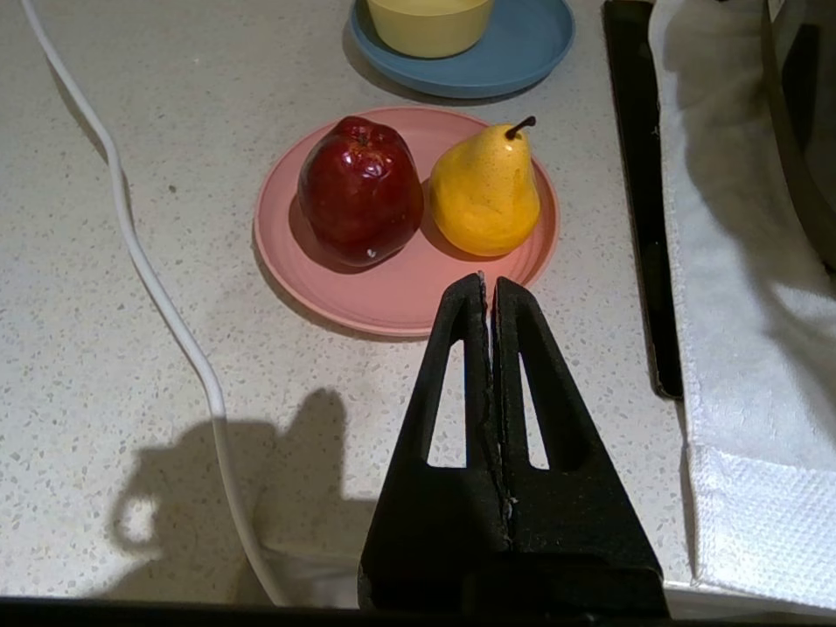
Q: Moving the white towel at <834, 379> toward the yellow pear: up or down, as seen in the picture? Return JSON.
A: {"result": "up"}
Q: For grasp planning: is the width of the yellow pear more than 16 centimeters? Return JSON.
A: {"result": false}
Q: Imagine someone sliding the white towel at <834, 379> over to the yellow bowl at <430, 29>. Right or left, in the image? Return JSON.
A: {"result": "left"}
